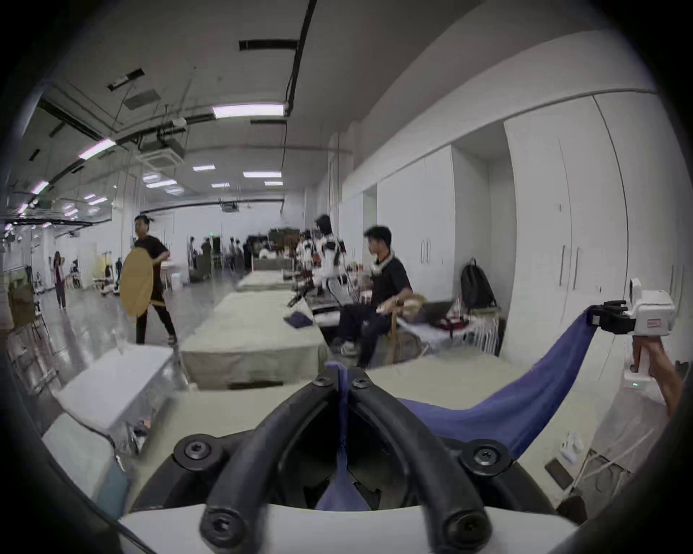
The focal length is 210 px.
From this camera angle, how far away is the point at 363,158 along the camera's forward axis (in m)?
5.295

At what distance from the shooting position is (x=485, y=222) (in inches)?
77.38

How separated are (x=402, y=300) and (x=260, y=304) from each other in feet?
5.528

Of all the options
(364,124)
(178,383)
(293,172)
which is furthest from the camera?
(293,172)

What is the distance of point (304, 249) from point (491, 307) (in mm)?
3880

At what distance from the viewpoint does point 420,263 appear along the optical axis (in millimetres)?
2429

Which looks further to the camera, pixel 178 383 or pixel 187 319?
pixel 187 319

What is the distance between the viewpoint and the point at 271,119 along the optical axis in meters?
4.747

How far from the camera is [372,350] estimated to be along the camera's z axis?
5.525 feet

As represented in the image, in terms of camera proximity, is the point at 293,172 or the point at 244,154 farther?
the point at 293,172

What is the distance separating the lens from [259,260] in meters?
5.272

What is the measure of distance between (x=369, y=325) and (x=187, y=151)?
6.868 m

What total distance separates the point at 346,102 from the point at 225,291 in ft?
19.897

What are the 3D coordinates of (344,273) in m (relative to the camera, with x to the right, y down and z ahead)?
(-0.032, -0.055, 2.581)

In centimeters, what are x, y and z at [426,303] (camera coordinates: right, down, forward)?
(50.8, 16.4, 124.7)

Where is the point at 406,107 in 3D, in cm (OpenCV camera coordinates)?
(124.1, -354.1, 317.4)

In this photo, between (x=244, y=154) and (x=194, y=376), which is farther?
(x=244, y=154)

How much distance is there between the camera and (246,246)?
21.475 feet

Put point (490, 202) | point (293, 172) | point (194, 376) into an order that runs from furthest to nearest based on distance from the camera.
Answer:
point (293, 172) > point (490, 202) > point (194, 376)

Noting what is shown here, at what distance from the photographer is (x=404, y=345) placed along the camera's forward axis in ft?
5.814

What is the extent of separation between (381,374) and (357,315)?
883mm

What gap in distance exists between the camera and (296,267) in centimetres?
556.0

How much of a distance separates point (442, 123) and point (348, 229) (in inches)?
135.34
